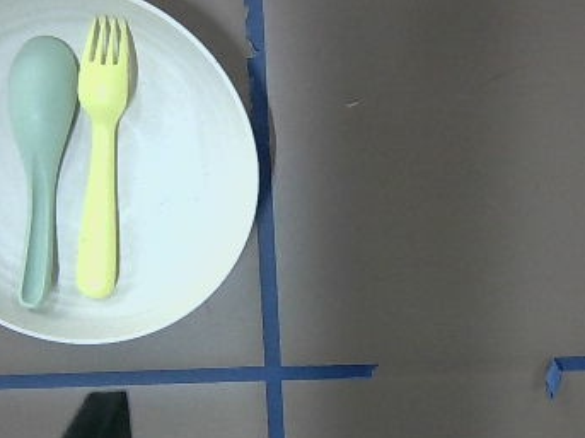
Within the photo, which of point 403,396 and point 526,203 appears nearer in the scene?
point 526,203

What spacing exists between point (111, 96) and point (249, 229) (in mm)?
101

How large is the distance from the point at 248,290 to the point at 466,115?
0.527ft

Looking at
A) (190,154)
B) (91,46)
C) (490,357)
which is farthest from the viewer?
(490,357)

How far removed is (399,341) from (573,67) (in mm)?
185

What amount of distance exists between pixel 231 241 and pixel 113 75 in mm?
108

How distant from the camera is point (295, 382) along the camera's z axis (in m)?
0.488

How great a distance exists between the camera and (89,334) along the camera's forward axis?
0.460m

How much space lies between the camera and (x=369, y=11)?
0.415 metres

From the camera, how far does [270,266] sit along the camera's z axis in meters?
0.465

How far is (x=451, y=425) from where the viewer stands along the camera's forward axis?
0.494m

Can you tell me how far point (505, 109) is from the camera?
0.429 meters

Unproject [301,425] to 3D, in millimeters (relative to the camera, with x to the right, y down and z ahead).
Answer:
(5, 128, 497)

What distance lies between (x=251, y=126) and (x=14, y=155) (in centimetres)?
13.4

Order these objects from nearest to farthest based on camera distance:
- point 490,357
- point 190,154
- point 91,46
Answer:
point 91,46
point 190,154
point 490,357

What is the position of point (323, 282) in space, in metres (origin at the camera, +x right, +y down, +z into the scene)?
(0.018, 0.037, 0.466)

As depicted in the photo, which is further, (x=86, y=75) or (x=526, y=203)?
(x=526, y=203)

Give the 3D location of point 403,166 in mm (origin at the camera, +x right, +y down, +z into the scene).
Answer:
(62, -29, 442)

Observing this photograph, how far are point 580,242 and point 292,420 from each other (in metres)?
0.204

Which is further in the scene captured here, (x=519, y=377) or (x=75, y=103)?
(x=519, y=377)

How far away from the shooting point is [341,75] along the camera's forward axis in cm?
42.7

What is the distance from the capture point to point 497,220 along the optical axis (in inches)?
17.71

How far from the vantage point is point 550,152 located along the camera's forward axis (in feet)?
1.430
